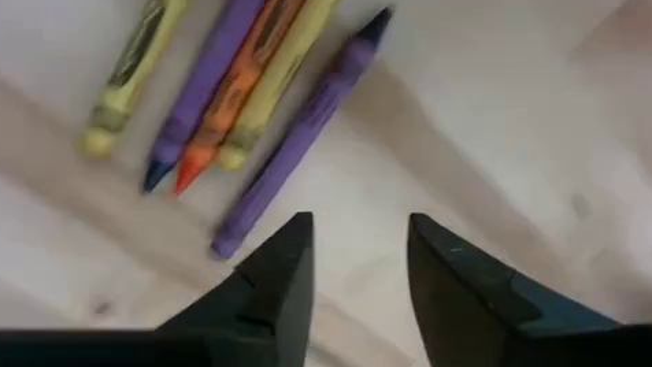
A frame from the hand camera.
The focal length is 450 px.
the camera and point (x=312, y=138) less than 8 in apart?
Yes
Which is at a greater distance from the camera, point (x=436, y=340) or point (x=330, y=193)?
point (x=330, y=193)
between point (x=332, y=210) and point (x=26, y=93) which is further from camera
point (x=332, y=210)
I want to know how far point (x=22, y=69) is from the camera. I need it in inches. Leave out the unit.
4.6
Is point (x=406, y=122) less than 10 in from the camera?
Yes
